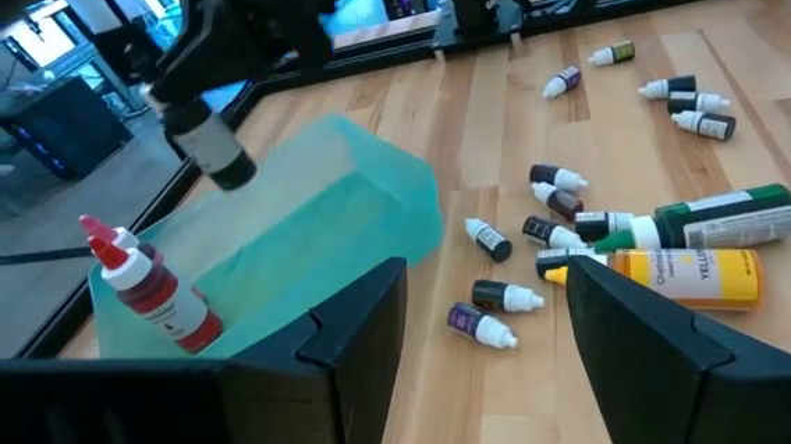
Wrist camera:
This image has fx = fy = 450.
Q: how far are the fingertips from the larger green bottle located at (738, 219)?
~23.5 cm.
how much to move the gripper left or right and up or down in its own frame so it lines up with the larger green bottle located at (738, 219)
Right by 16.7 cm, down by 4.9 cm.
